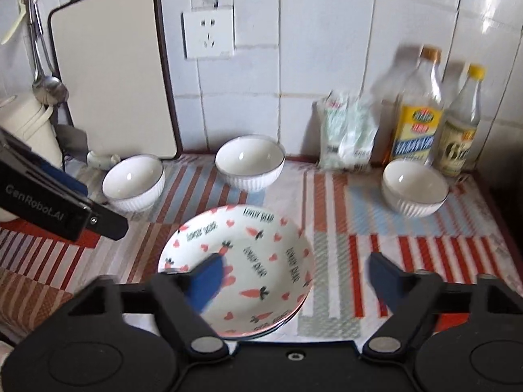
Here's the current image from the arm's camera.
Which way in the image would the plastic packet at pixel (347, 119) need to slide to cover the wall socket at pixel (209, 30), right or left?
left
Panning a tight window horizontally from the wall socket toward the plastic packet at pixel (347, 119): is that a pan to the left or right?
right
